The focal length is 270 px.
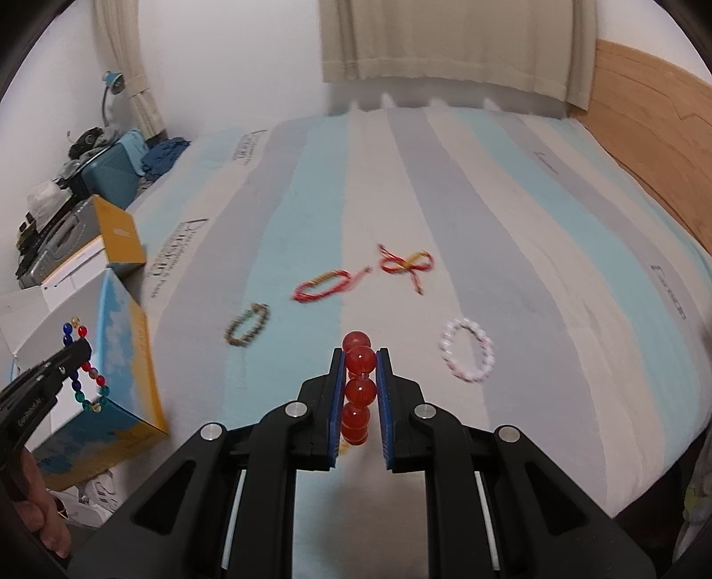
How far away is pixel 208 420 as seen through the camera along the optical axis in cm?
25.5

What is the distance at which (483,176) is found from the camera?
0.603 meters

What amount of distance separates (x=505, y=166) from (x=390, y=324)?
0.623m

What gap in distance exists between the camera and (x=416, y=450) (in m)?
0.064

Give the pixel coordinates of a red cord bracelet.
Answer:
(325,285)

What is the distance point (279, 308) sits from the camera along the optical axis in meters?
0.357

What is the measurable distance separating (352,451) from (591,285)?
0.431m

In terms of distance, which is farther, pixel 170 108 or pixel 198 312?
pixel 170 108

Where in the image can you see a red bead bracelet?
[358,388]

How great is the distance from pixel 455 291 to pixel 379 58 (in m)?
0.947

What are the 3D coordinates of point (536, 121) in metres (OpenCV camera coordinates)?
(0.771, -0.758, 0.876)

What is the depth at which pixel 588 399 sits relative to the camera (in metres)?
0.228

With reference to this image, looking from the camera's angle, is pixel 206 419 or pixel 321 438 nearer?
pixel 321 438

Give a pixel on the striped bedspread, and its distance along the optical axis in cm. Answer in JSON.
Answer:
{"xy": [489, 222], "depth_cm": 46.3}

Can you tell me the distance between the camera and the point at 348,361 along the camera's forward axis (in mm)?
118

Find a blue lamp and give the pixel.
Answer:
(111, 84)

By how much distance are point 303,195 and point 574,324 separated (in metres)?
0.576

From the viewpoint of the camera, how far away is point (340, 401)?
0.088 metres

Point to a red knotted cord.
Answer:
(406, 264)

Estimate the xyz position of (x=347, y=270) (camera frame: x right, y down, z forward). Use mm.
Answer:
(-24, -29, 399)

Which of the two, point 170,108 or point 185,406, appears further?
point 170,108

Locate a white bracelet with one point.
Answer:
[467,354]

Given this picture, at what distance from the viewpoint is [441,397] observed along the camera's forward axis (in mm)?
264
